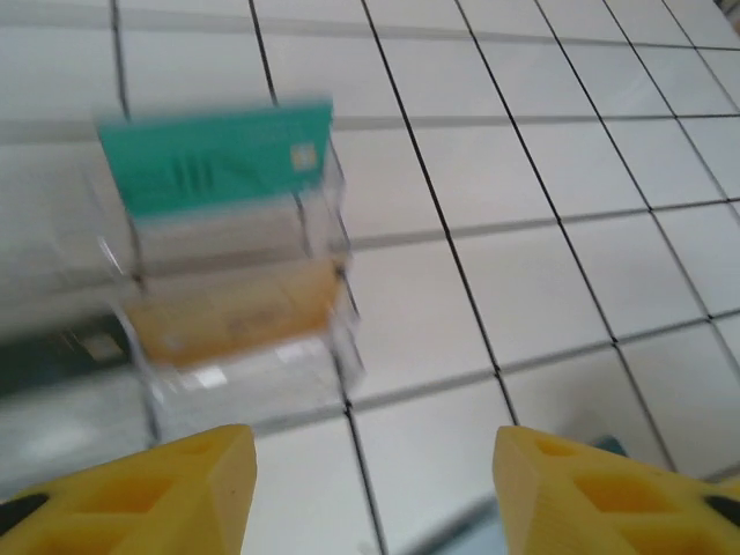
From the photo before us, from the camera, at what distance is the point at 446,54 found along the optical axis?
400 mm

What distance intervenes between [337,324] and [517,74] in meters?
0.300

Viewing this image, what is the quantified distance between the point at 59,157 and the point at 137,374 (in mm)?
146

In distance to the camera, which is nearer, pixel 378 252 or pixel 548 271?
pixel 378 252

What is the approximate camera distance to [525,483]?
0.077 meters

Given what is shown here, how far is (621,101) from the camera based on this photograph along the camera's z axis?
0.442m

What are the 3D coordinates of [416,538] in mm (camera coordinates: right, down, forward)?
(26, 134, 237)

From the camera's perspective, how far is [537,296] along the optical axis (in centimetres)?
32.0

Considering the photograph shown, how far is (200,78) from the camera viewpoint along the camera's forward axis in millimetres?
319

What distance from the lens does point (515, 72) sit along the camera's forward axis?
1.364 feet

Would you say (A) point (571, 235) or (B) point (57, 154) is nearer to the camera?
(B) point (57, 154)

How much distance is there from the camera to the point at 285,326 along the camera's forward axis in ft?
0.727

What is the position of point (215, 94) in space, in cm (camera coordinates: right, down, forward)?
(-10.6, -13.0, 31.7)

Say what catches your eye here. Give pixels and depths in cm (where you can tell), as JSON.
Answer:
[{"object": "teal credit card", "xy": [214, 156], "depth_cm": 17.9}, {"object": "clear plastic box", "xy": [249, 370]}]

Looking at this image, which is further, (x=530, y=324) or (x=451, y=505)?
(x=530, y=324)

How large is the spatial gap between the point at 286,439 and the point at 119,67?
0.268m

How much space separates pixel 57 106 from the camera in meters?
0.281

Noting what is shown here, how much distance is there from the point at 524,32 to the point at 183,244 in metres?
0.386
